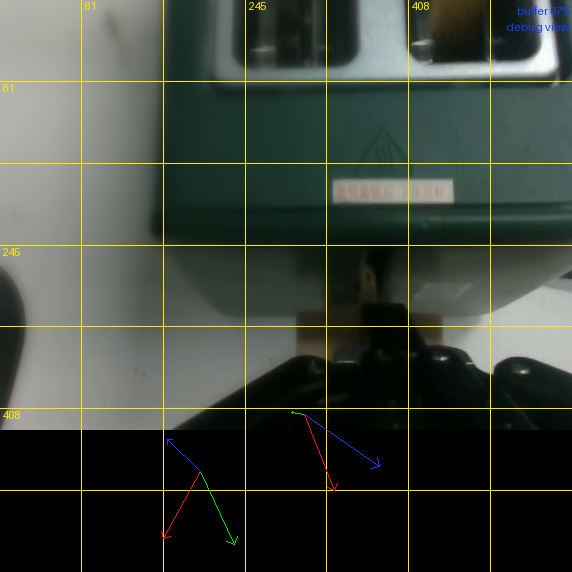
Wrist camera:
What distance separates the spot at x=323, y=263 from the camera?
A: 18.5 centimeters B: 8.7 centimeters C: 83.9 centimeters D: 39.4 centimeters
A
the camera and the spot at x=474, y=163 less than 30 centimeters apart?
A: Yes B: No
A
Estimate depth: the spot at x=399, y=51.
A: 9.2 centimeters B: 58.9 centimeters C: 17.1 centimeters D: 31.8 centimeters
C
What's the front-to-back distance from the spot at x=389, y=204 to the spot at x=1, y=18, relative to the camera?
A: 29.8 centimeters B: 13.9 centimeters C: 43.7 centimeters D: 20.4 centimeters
D
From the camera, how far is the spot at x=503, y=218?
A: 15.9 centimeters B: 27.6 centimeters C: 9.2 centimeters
A
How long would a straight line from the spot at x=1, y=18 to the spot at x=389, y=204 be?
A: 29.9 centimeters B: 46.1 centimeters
A
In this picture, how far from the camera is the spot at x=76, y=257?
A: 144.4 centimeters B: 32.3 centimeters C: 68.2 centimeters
B
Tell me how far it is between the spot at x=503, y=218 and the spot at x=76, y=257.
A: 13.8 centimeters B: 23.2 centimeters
B
